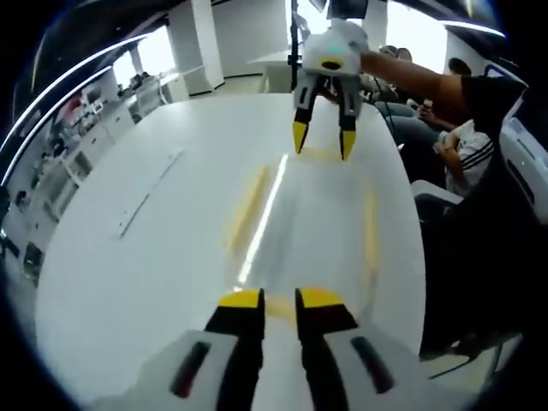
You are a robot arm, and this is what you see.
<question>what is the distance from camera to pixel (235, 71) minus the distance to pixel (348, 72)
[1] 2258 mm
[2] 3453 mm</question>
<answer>2</answer>
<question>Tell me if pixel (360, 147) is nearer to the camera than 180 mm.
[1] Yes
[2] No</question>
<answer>2</answer>
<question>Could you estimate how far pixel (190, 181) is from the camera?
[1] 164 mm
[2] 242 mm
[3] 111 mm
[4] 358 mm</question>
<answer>4</answer>
